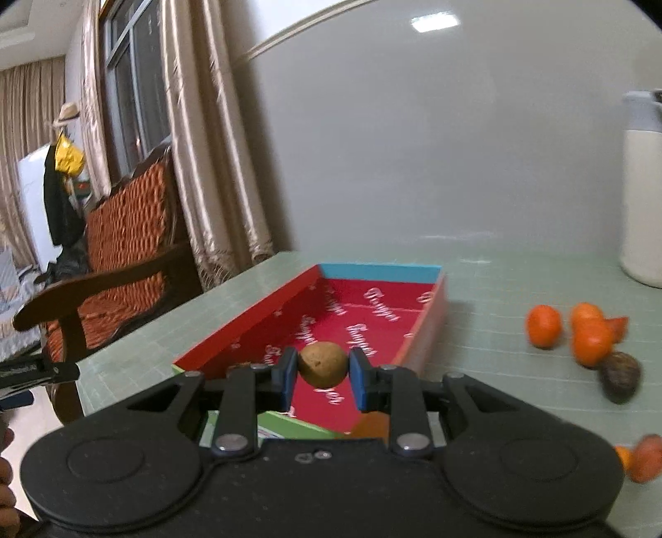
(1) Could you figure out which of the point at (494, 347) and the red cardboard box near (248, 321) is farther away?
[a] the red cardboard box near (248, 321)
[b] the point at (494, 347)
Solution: [a]
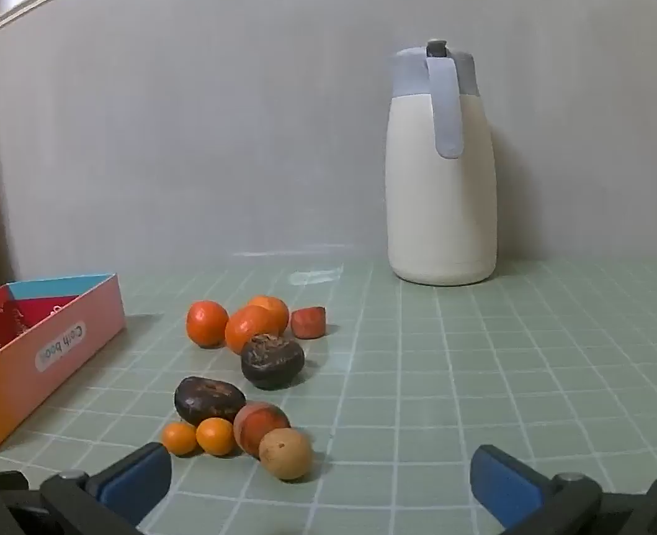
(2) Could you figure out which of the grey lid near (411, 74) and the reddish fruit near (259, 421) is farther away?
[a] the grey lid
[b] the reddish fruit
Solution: [a]
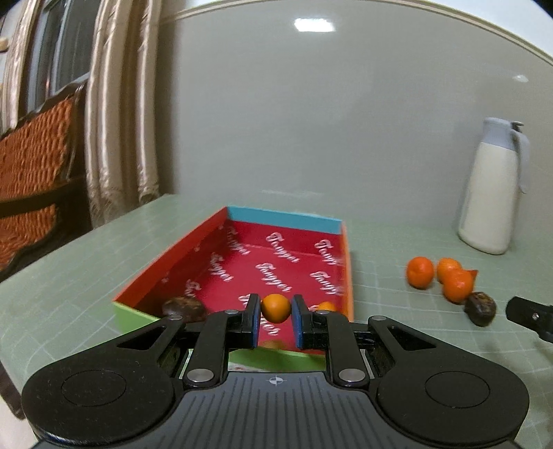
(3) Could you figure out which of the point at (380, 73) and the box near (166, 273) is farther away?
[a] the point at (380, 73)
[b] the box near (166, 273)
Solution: [a]
